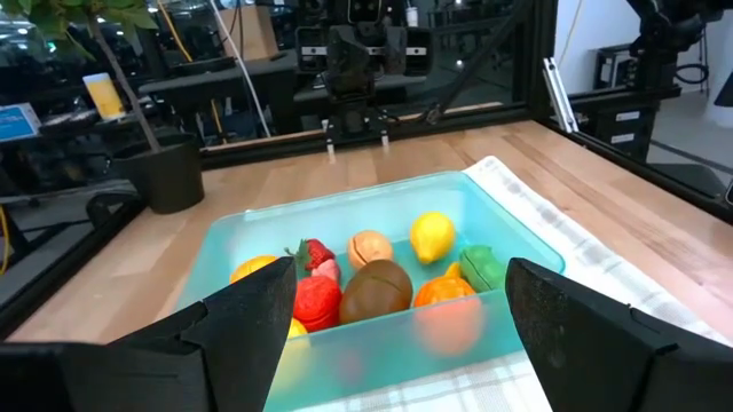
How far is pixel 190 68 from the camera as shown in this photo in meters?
1.082

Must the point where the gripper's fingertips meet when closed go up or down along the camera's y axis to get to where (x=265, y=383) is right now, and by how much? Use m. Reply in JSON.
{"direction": "down", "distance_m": 0.021}

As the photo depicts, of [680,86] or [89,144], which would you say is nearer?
[680,86]

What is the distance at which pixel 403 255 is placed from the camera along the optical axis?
0.378m

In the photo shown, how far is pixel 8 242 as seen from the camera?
2327 mm

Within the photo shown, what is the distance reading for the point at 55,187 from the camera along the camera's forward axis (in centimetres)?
322.5

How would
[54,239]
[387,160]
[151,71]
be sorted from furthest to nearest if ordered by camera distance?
[54,239] → [151,71] → [387,160]

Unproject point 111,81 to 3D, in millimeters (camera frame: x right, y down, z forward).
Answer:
(-1295, -643, 1840)

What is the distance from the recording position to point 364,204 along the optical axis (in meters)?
0.393

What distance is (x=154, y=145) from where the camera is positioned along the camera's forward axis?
55.1 cm

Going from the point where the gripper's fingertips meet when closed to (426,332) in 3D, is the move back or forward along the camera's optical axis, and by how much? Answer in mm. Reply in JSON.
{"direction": "forward", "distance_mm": 119}

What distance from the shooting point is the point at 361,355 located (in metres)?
0.229

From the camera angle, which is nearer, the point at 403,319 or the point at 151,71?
the point at 403,319

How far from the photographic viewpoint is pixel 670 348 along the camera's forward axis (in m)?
0.057

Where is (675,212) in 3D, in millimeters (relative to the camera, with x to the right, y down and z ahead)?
(324, 2, 390)

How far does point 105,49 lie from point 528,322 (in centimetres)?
60.7

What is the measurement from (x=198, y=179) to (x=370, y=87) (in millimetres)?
341

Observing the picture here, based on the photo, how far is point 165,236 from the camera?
507 mm

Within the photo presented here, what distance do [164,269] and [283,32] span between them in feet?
3.684

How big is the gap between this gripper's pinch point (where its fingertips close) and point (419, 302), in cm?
16.7

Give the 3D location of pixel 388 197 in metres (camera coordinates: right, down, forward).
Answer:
(0.020, -0.013, 0.394)

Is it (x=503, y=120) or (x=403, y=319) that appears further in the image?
(x=503, y=120)

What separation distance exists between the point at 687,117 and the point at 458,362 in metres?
3.721

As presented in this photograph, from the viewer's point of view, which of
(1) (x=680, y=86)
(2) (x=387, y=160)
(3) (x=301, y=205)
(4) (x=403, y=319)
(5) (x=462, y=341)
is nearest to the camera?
(4) (x=403, y=319)

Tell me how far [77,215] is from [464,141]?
10.432ft

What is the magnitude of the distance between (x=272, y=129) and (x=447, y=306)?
943mm

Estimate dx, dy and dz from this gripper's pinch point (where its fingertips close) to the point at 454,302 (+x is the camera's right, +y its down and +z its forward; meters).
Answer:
(0.040, 0.036, 0.111)
